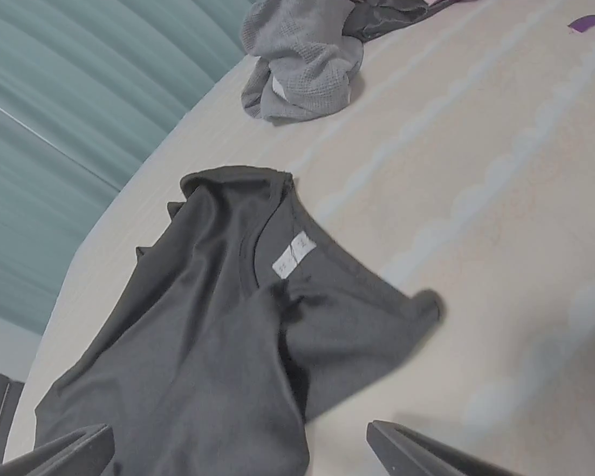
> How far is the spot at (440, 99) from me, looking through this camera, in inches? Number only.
8.0
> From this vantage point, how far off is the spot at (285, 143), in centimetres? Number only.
30.4
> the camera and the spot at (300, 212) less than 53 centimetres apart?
Yes
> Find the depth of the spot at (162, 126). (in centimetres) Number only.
131.9
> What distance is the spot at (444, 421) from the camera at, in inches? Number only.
3.5
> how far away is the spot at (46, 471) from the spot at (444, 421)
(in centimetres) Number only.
13.1
